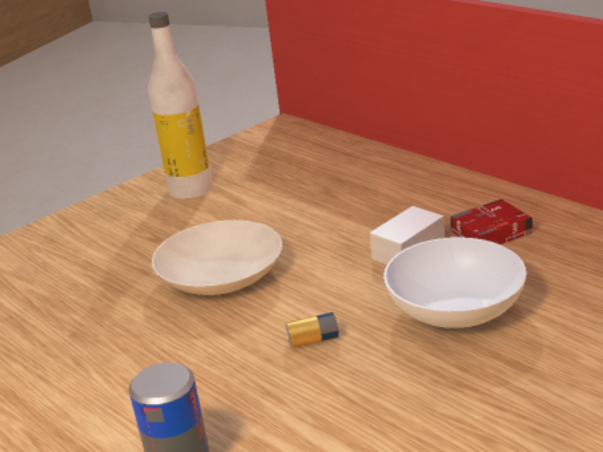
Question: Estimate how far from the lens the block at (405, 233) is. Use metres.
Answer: 1.30

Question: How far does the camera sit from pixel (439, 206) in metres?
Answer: 1.45

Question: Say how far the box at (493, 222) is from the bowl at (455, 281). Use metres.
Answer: 0.14

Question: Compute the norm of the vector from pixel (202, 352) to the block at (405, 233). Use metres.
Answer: 0.33

